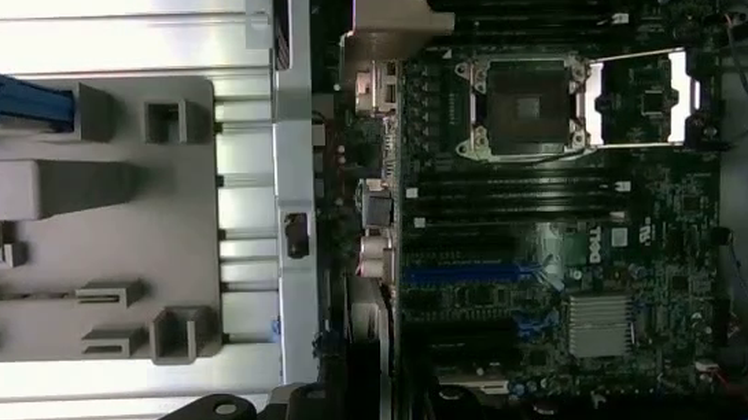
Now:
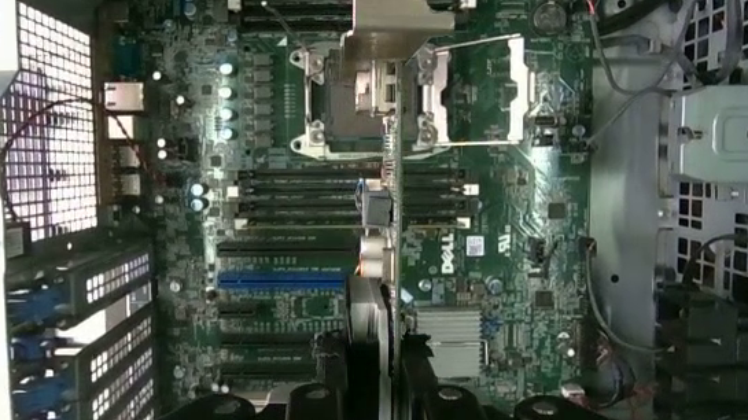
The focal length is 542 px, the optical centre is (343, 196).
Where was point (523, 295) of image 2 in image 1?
[661, 280]
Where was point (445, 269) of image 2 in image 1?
[593, 259]
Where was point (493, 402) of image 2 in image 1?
[635, 378]
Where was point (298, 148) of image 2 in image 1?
[463, 152]
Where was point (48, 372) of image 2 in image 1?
hidden
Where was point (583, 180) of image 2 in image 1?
[714, 176]
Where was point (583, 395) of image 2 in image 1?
[718, 369]
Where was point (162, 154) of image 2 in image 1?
[342, 160]
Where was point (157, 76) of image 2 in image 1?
[337, 87]
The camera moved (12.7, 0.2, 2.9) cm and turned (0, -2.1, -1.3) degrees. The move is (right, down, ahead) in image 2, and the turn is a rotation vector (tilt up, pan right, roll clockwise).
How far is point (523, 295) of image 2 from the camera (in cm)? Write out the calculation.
In image 1: (661, 280)
Lens distortion: small
With the camera's turn undone = (661, 280) rotated by (0, 2.1, 1.3) degrees = (686, 289)
Parallax in x = 686 - 523 = 163 px
Pixels from centre = 686 - 343 = 343 px
Depth = (focal length * move right - pixels from centre * move ahead) / parallax = (542 * 12.7 - 343 * 2.9) / 163 = (6883.4 - 994.7) / 163 = 5888.7 / 163 = 36.1 cm
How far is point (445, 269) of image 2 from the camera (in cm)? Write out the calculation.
In image 1: (593, 259)
Lens distortion: small
With the camera's turn undone = (593, 259) rotated by (0, 2.1, 1.3) degrees = (616, 266)
Parallax in x = 616 - 445 = 171 px
Pixels from centre = 616 - 343 = 273 px
Depth = (focal length * move right - pixels from centre * move ahead) / parallax = (542 * 12.7 - 273 * 2.9) / 171 = (6883.4 - 791.7) / 171 = 6091.7 / 171 = 35.6 cm
